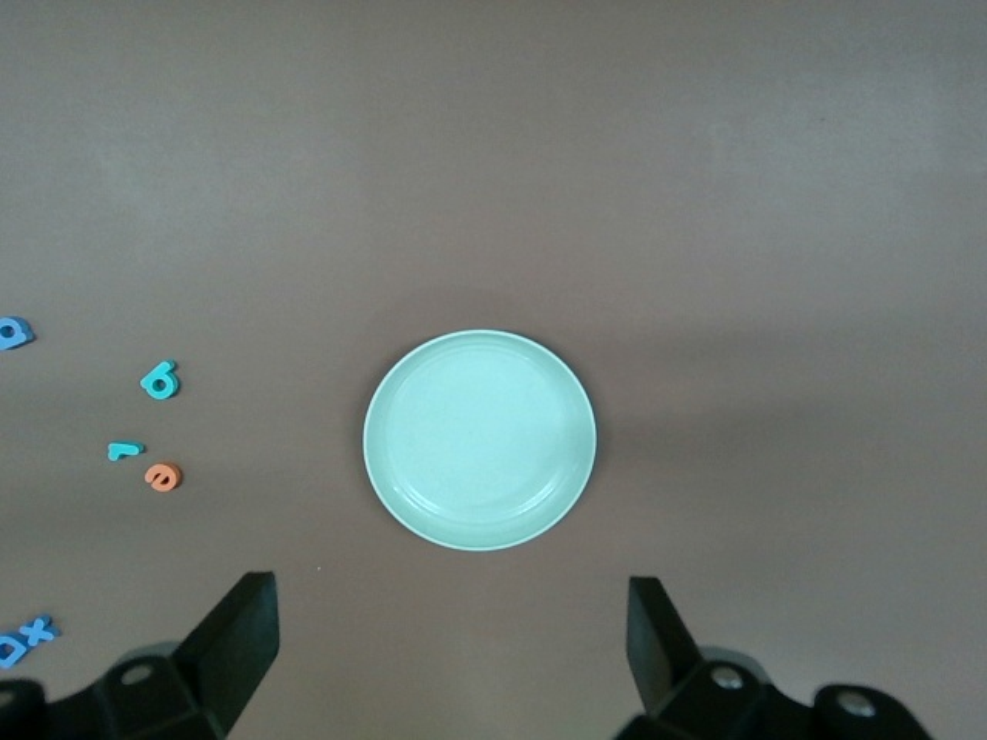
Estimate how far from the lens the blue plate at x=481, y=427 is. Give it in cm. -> 52.7
